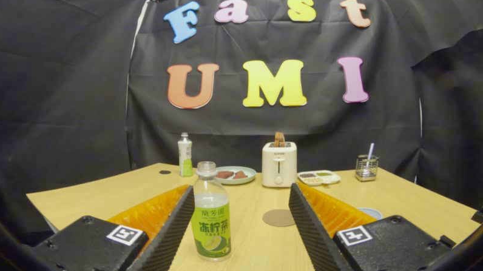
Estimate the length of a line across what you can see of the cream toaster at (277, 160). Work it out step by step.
Real size ≈ 11.3 cm
Edges: (262, 160), (296, 160)
Size in pixels = 296 − 262 = 34 px
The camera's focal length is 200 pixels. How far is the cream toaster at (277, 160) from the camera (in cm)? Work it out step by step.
Distance from the camera = focal length × real size / size in pixels = 200 × 11.3 / 34 = 66.5 cm
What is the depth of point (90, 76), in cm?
70.7
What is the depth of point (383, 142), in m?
0.863
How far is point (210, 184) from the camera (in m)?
0.237
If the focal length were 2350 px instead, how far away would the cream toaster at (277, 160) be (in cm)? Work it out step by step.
Distance from the camera = focal length × real size / size in pixels = 2350 × 11.3 / 34 = 781.0 cm
